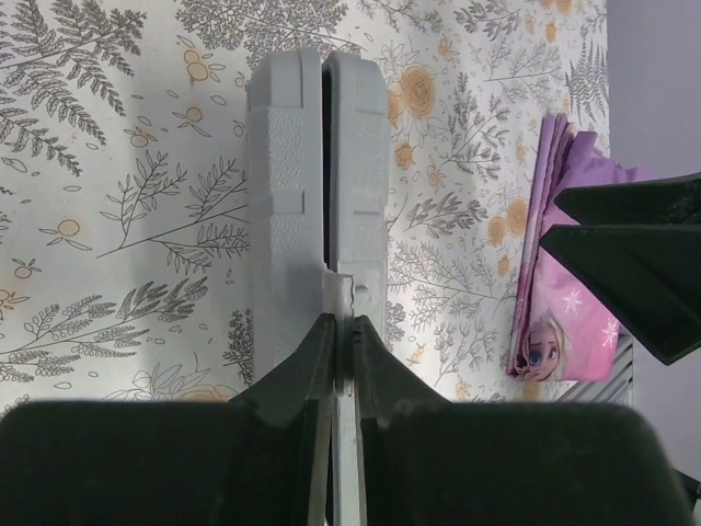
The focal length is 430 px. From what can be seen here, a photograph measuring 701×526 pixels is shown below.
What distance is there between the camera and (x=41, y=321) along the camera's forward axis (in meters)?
0.198

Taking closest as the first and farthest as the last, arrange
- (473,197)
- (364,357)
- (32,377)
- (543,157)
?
(364,357)
(32,377)
(473,197)
(543,157)

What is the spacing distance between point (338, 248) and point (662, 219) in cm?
21.8

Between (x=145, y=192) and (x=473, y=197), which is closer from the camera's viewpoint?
(x=145, y=192)

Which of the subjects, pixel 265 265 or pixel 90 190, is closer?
pixel 265 265

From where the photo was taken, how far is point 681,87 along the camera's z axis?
54.2 centimetres

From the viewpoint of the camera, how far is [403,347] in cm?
35.2

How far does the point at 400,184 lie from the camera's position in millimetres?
336

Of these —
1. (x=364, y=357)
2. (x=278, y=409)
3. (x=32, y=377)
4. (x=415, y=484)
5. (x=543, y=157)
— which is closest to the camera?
(x=415, y=484)

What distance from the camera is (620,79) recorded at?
58.2 centimetres

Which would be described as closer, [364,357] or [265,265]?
[364,357]

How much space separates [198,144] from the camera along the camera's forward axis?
0.238 meters

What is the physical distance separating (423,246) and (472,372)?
14.5 centimetres

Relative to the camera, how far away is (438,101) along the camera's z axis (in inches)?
14.07

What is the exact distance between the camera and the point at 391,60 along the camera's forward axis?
1.055 ft

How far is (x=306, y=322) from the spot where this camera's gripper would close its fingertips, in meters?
0.015

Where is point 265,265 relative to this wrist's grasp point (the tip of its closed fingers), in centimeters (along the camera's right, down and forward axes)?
(-2.7, -2.0, 0.3)

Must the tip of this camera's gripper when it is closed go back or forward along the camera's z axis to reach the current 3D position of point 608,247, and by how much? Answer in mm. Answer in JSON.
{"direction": "forward", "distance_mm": 50}

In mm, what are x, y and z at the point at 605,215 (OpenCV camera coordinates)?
(160, -34, 268)

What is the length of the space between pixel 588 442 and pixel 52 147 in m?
0.238

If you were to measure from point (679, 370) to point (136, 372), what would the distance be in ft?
2.454

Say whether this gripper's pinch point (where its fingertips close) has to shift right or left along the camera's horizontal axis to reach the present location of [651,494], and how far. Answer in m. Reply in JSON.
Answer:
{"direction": "right", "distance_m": 0.025}

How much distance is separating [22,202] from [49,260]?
1.11 inches

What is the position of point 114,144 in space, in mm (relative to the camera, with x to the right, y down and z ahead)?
(-120, -63, 212)

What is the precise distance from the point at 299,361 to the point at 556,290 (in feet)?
1.468

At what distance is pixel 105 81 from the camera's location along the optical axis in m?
0.207

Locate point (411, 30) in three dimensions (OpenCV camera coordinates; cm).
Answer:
(4.6, -18.7, 33.1)
